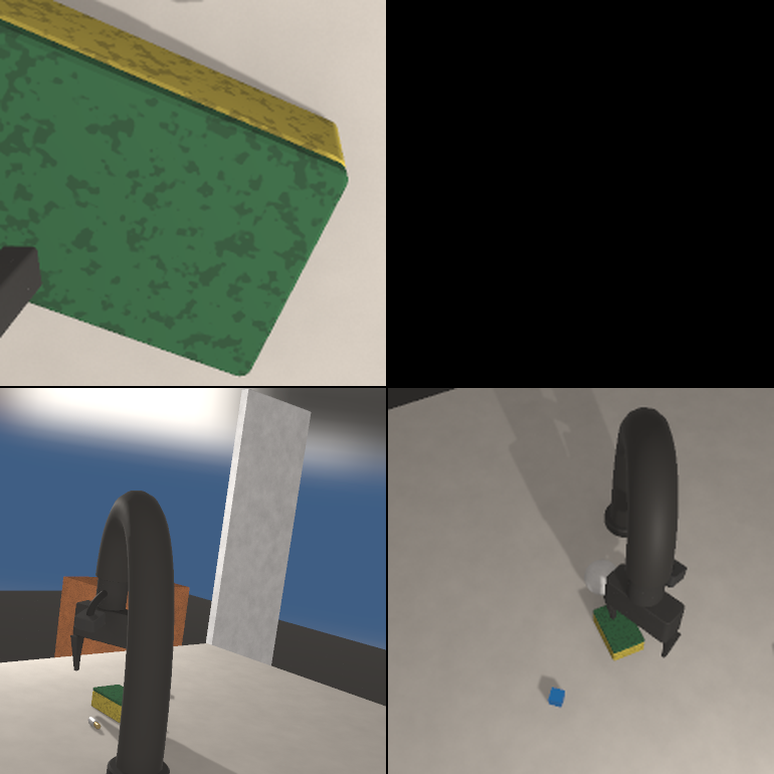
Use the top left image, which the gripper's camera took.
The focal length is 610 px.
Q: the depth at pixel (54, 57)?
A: 0.131 m
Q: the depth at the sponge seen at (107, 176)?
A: 0.140 m
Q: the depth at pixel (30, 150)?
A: 0.140 m
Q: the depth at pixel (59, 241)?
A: 0.149 m
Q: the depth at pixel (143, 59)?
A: 0.147 m
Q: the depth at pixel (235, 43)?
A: 0.160 m
